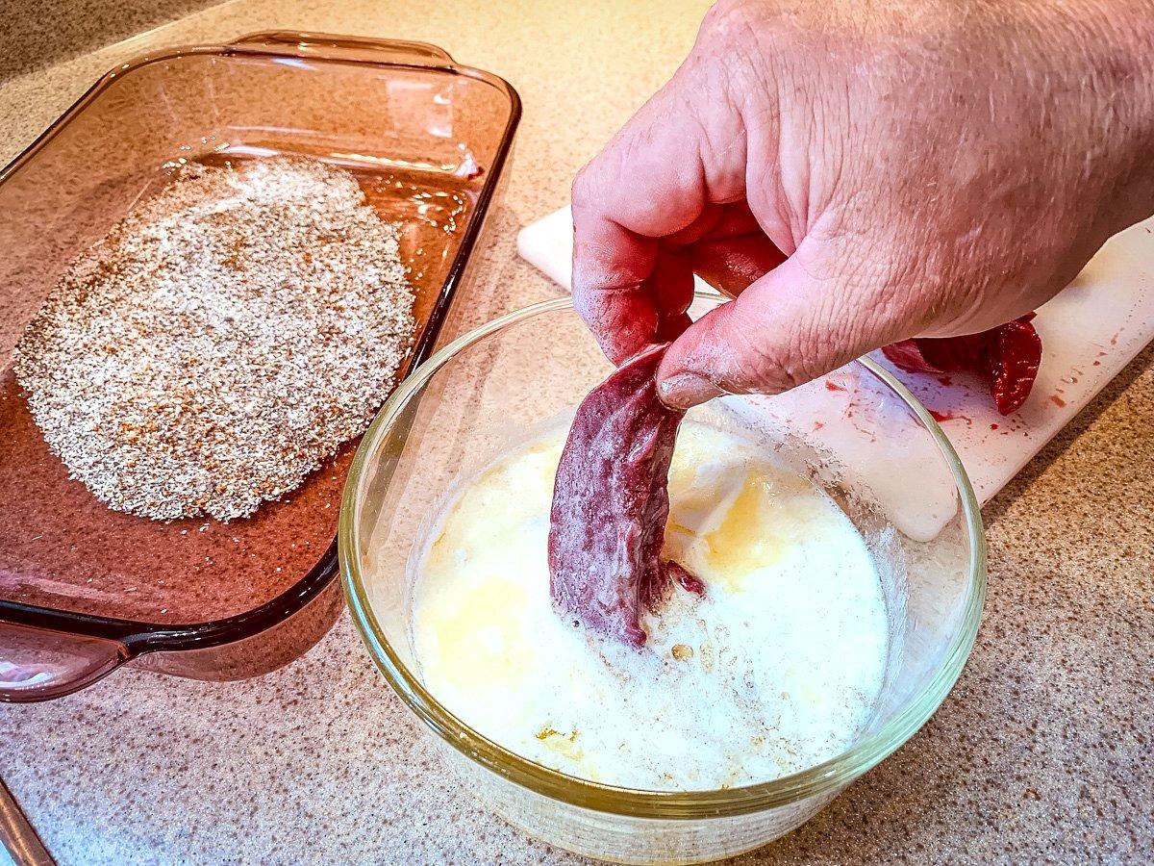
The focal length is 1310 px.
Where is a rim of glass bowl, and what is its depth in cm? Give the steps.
Location: (634, 796)
Edges: (342, 578), (939, 703)
Apparent span = sqrt((939 - 342)^2 + (703 - 578)^2) = 610 px
True span: about 16.8 cm
Depth = focal length * true span / apparent span = 1310 * 16.8 / 610 = 36.1 cm
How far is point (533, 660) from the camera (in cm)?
42.3
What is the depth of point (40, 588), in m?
0.478
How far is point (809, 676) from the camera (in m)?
0.421
